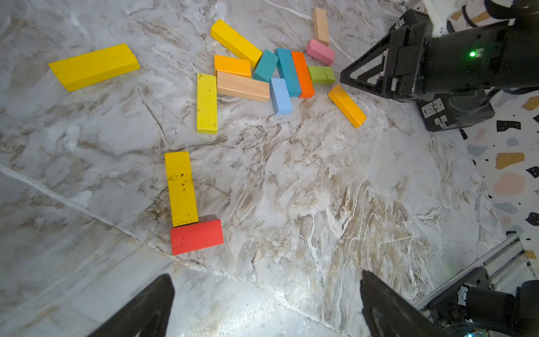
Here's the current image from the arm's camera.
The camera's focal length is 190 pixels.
Operator: which way to nudge the arm for the yellow block at (180, 188), left or right
Robot: left
Operator: which way to nudge the arm for the red block at (197, 236), left or right
Robot: left
Operator: Give the along-axis distance from the fingertip plane to the yellow block at (180, 188). Answer in centimeters. Just the number.
Robot: 14.6
